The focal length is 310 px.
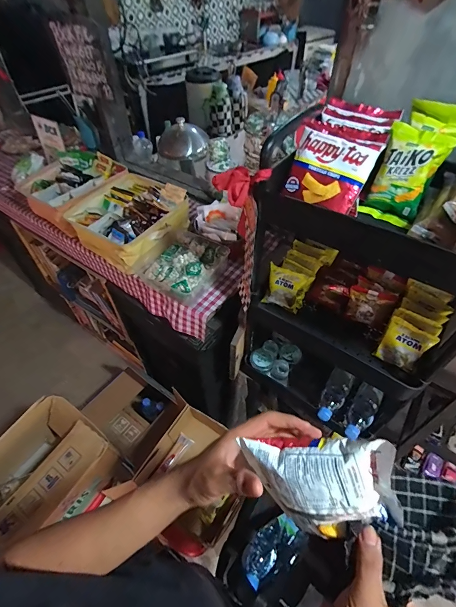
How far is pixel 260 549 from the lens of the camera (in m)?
0.702

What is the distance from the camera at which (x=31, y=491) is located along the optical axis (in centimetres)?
75.3

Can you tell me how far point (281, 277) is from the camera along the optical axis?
2.573 feet

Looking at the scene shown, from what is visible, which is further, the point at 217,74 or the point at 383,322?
the point at 217,74

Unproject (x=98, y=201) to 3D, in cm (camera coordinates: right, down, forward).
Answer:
(-41.1, -32.7, 99.5)

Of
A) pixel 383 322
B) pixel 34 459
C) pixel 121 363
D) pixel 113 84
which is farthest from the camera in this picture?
pixel 121 363

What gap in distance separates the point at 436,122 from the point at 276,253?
0.492m

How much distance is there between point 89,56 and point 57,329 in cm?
139.2

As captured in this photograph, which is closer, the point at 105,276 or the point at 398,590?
the point at 398,590

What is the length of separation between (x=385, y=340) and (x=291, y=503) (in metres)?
0.483

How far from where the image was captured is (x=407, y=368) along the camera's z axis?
663mm

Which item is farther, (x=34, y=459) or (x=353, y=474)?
(x=34, y=459)

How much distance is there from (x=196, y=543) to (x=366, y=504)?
28.30 inches

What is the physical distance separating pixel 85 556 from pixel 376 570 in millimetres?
284

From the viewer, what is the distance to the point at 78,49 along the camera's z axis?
1051 millimetres

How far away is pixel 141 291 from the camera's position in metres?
0.929

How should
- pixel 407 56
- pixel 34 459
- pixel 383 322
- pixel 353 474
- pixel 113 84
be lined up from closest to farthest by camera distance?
pixel 353 474, pixel 407 56, pixel 383 322, pixel 34 459, pixel 113 84

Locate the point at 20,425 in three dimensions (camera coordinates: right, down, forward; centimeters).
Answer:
(-58.2, 34.1, 87.4)

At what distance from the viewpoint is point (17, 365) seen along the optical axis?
173.8 cm

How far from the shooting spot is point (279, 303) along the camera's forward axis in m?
0.792

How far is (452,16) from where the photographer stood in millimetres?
485

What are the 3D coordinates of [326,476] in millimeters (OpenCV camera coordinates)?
(87, 153, 274)

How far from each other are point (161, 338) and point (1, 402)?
3.324ft
